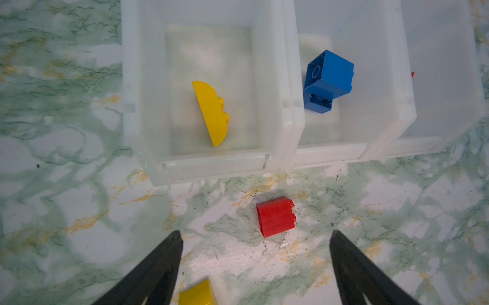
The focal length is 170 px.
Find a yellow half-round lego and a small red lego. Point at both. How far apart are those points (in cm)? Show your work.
Yellow half-round lego: pixel (212, 113), depth ≈ 17.0 cm
Small red lego: pixel (275, 216), depth ≈ 19.6 cm
Gap across the image ≈ 12.6 cm
Depth gap = 19.6 - 17.0 = 2.6 cm
Total distance = sqrt(gap across the image^2 + depth gap^2) = sqrt(12.6^2 + 2.6^2) = 12.9 cm
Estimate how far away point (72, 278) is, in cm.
16.4
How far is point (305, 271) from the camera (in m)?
0.215
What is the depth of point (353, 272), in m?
0.072
